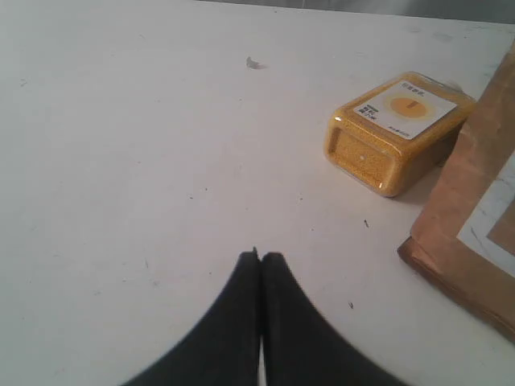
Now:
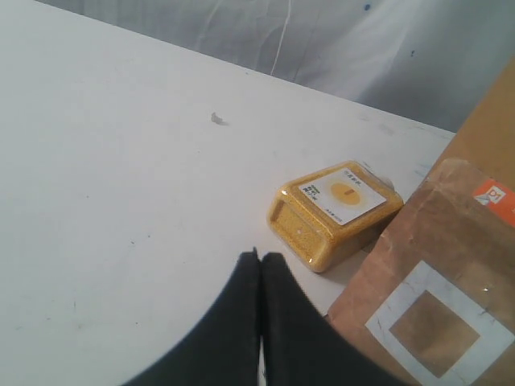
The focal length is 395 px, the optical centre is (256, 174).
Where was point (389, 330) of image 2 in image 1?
[487, 237]
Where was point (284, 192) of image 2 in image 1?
[338, 118]
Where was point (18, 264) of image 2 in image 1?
[87, 235]
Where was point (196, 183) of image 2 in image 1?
[244, 131]
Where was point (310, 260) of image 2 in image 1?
[380, 186]
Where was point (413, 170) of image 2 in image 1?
[481, 74]
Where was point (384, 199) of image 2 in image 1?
[454, 104]
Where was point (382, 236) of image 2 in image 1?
[462, 132]
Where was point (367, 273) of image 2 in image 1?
[450, 180]
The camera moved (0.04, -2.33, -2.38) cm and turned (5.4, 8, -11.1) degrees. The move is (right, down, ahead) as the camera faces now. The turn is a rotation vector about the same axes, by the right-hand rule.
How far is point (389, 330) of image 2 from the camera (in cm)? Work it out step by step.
Match in image 1: (487, 237)
Lens distortion: small
Without the rotation = (487, 237) rotated by (-5.4, -8, 11.1) degrees = (404, 307)
Shift in y = 307 − 330 = -23 px
Pixels from centre = 307 − 174 = 133 px
Depth = (focal length × move down − pixels from centre × move ahead) / shift = (395 × (-2.33) − 133 × (-2.38)) / (-23) = (-920.35 − (-316.54)) / (-23) = -603.81 / (-23) = 26.3 cm
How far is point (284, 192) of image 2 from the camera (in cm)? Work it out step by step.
Match in image 1: (338, 118)
Lens distortion: small
Without the rotation = (338, 118) rotated by (-5.4, -8, 11.1) degrees = (287, 167)
Shift in y = 167 − 192 = -25 px
Pixels from centre = 167 − 174 = -7 px
Depth = (focal length × move down − pixels from centre × move ahead) / shift = (395 × (-2.33) − (-7) × (-2.38)) / (-25) = (-920.35 − 16.66) / (-25) = -937.01 / (-25) = 37.5 cm
